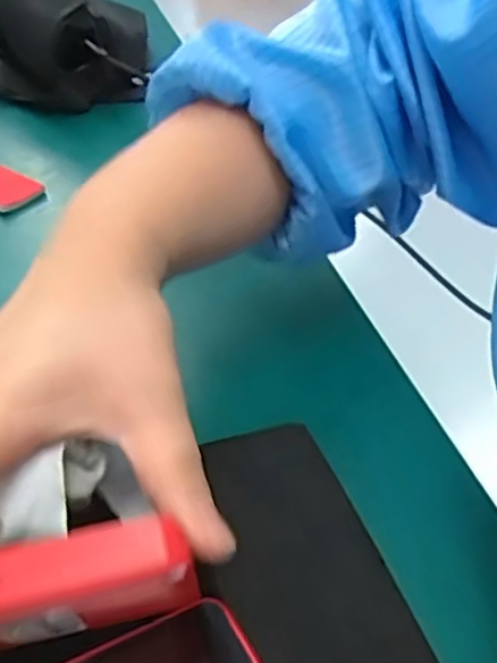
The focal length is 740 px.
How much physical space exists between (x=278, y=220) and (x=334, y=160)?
36mm

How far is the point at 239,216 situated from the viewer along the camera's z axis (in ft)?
1.006

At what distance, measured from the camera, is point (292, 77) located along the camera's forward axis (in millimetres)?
318

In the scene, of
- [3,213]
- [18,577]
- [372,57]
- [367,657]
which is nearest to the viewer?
[18,577]

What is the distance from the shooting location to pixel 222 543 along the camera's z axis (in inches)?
8.43

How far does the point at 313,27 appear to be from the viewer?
0.331m

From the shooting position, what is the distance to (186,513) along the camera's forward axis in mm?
215

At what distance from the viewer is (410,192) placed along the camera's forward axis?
1.201 feet

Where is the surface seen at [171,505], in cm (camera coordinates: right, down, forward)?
(-2.3, 5.1, 21.7)

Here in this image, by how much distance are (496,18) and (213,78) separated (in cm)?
10.8

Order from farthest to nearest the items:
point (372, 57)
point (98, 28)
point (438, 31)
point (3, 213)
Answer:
point (98, 28)
point (3, 213)
point (372, 57)
point (438, 31)

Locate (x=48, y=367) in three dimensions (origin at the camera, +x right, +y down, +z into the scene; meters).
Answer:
(-0.062, 0.011, 0.227)

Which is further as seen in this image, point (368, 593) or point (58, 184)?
point (58, 184)

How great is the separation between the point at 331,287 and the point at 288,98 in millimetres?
120

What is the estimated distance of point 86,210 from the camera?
28.3cm

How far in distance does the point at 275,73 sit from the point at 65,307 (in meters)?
0.146

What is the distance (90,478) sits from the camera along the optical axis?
0.805 ft

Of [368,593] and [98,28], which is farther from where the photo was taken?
[98,28]

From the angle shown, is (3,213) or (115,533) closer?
(115,533)

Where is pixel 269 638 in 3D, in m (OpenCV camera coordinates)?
(0.007, 0.106, 0.255)

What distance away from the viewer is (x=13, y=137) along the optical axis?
55.7cm

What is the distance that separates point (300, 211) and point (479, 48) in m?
0.093

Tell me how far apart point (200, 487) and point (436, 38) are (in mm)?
198
